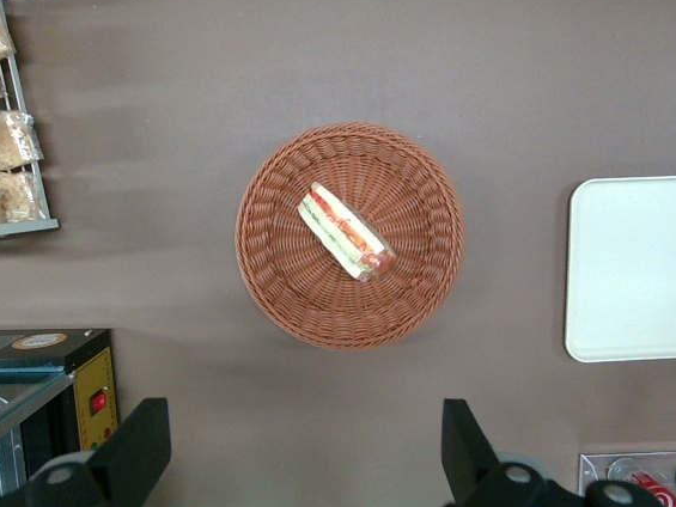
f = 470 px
Q: At which pixel can you see any tray, and how far away, in millimeters? (Use 'none' if it's out of view.)
A: (x=646, y=269), 628 millimeters
Q: does the sandwich exceed 1000 millimeters in distance from the camera
Write 1 for yes and 0 for no. (Use 'none' if it's out of view.)
A: 0
